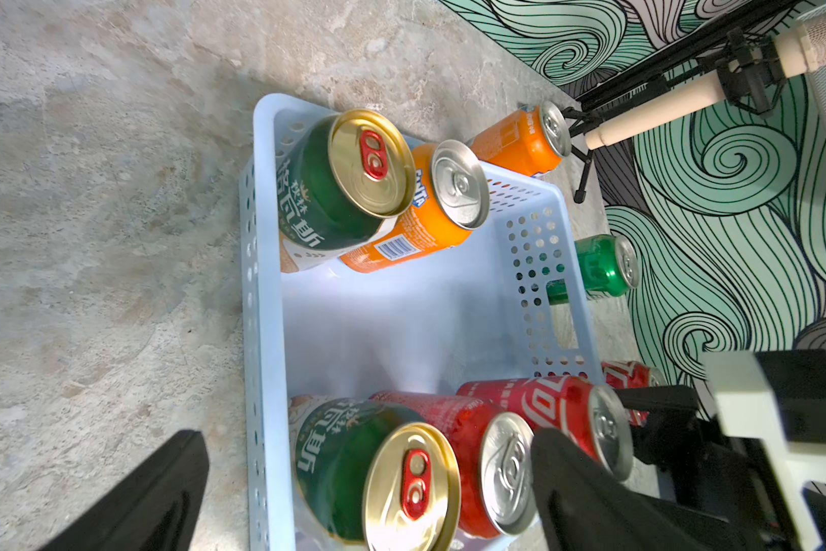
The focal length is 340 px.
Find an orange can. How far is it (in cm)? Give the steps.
Position in the image: (527, 142)
Endpoints: (507, 116), (542, 172)
Apparent span = √((542 - 507)² + (172 - 116)²) = 66 px
Actual span ≈ 6.1 cm
Distance from the camera = focal length × actual span / apparent span = 340 × 6.1 / 66 = 31.4 cm
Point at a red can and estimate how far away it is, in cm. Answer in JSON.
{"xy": [490, 438], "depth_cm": 18.0}
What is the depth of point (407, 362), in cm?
30.2
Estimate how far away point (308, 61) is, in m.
0.311
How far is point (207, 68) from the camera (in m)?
0.252
